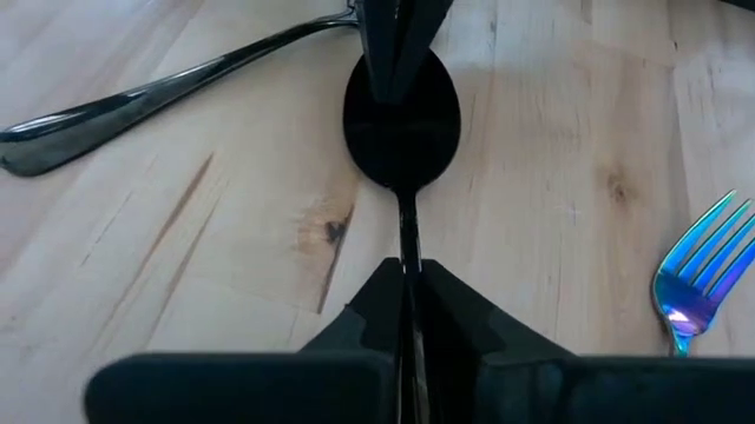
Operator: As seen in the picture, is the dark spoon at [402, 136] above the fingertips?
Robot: Yes.
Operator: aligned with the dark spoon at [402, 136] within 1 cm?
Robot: no
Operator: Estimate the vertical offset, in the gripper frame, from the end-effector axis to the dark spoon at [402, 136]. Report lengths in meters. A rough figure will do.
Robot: Move 0.03 m up.
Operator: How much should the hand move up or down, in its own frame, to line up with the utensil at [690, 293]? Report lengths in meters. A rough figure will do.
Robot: You'd move 0.02 m down.
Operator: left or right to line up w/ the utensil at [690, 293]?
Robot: Should be right.
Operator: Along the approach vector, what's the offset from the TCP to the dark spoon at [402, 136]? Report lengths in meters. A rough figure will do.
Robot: 0.04 m forward.
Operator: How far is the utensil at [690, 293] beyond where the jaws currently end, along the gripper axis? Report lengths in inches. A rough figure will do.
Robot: Roughly 1 in.
